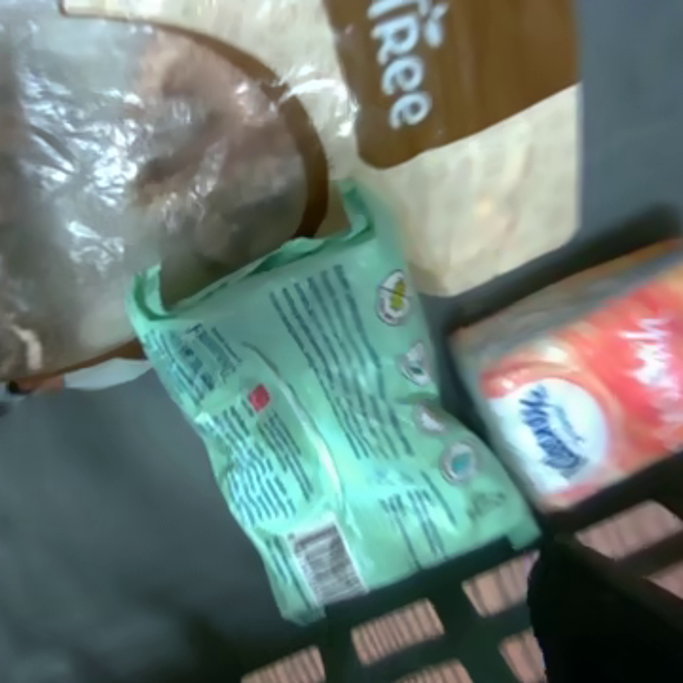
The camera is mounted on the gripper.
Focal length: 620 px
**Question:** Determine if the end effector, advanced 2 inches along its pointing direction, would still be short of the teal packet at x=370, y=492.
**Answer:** yes

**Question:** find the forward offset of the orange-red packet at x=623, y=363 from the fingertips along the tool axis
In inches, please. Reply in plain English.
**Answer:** About 2.8 inches along the axis.

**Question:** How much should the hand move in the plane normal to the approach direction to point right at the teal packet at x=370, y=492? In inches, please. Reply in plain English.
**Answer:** You'd move 1.3 inches right and 1.6 inches down.

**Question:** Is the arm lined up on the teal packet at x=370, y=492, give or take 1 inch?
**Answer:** no

